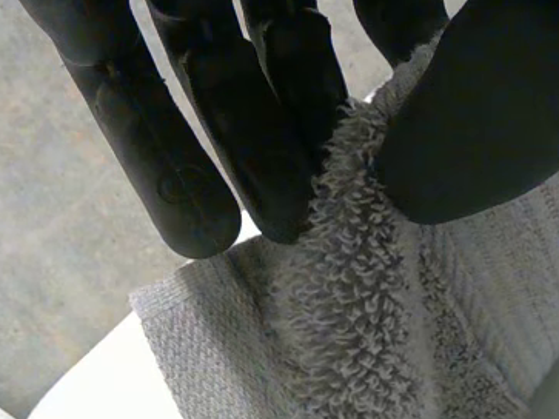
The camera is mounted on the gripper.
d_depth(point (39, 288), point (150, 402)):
7.7 in
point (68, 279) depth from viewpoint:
25.7 in
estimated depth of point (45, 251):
25.3 in
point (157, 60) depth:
25.1 in
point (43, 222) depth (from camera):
25.1 in
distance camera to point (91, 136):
24.9 in
